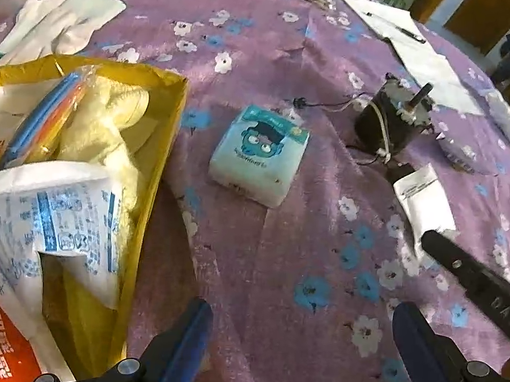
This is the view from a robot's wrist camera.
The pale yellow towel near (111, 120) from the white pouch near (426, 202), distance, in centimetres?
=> about 23.9 centimetres
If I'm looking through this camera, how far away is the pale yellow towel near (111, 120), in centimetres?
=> about 14.3 centimetres
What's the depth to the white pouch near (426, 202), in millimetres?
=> about 251 millimetres
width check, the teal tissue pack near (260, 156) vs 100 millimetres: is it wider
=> no
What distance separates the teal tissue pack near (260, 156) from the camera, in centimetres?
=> about 20.4 centimetres
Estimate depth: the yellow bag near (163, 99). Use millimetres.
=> about 182 millimetres
